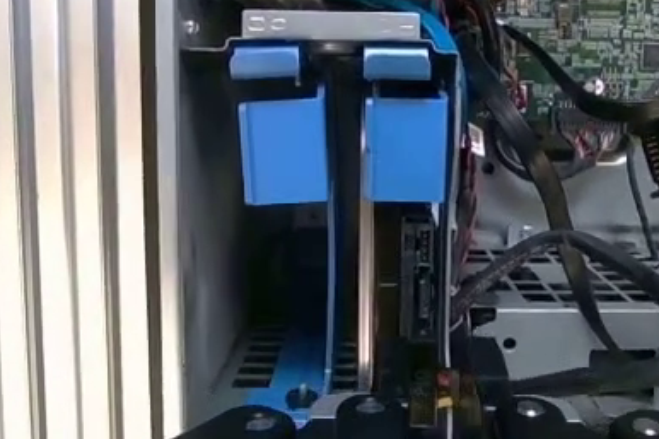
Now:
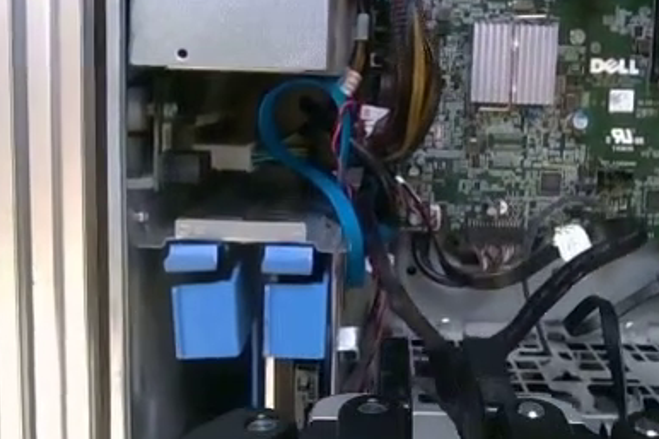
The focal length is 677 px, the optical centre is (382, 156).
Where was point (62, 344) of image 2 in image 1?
[73, 270]
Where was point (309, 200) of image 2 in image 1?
hidden
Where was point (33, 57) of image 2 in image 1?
out of view
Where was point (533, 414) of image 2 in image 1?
on the gripper
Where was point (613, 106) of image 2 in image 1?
out of view
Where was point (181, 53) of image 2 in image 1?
out of view
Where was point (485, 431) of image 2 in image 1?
on the gripper
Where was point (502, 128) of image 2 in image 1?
out of view
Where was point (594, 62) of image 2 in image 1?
out of view
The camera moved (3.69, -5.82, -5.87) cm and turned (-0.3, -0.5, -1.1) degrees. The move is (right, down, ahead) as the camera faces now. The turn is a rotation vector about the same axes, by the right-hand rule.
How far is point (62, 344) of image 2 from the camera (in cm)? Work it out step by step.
In image 1: (73, 270)
Lens distortion: small
Without the rotation = (73, 270) rotated by (0.3, 0.5, 1.1) degrees = (78, 260)
Shift in y = 260 - 344 = -84 px
Pixels from centre = 260 - 156 = 104 px
Depth = (focal length · move down - pixels from centre · move ahead) / shift = (677 · (-5.82) - 104 · (-5.87)) / (-84) = (-3940.14 - (-610.48)) / (-84) = -3329.66 / (-84) = 39.6 cm
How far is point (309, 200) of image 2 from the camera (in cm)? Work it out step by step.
In image 1: hidden, so can't triangulate
Estimated depth ≈ 26.3 cm
